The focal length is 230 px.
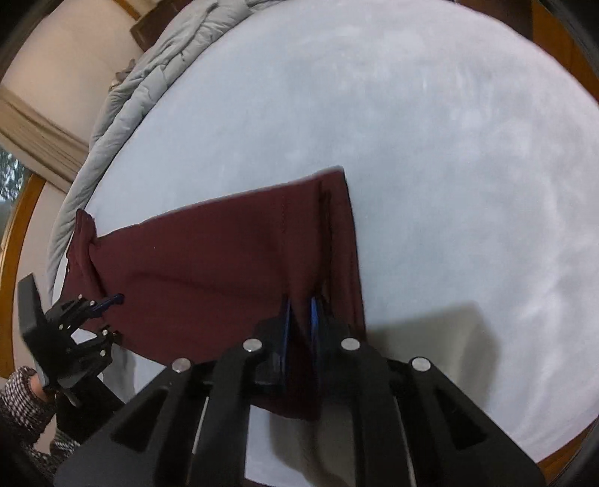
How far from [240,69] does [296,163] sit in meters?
0.378

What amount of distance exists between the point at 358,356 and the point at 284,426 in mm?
86

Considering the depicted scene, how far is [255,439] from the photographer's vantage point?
0.113 meters

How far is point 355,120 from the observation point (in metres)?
0.162

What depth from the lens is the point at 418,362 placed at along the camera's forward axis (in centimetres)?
6.6

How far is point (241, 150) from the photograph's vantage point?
0.708 ft

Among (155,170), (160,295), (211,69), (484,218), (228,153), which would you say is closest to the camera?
(484,218)

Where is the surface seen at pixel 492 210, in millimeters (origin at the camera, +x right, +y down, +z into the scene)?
(112, -20, 98)

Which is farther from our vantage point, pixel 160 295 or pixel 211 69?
pixel 211 69

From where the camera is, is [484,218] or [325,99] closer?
[484,218]

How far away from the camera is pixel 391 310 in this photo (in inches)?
4.23

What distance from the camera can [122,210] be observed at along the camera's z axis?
0.363 m

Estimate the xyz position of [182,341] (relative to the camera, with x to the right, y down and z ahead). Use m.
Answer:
(-0.093, 0.076, 0.150)

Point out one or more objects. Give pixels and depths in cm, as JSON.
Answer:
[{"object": "pale blue-white bedsheet", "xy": [431, 131], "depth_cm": 13.1}]

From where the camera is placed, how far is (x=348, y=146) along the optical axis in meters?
0.156

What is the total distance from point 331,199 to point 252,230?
0.189 ft

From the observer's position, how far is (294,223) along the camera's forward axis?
0.142 metres

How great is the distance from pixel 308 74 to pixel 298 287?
251mm
